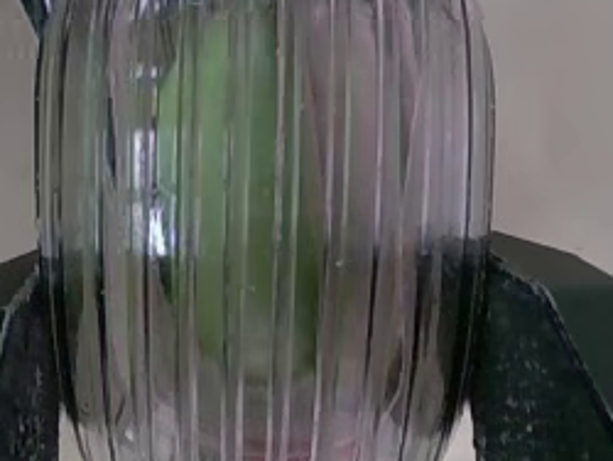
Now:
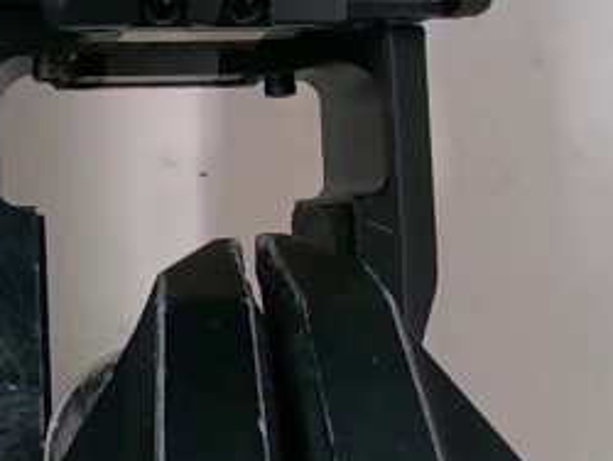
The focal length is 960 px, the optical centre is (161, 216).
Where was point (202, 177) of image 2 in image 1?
out of view
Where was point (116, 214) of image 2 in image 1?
out of view
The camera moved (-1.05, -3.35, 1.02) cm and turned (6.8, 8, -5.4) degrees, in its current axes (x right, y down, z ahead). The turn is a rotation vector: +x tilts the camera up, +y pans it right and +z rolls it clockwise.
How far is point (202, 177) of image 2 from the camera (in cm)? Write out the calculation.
In image 1: out of view, so can't triangulate
Depth by eye ≈ 20.6 cm
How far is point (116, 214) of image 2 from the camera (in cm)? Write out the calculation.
In image 1: out of view, so can't triangulate
Depth by eye ≈ 20.2 cm
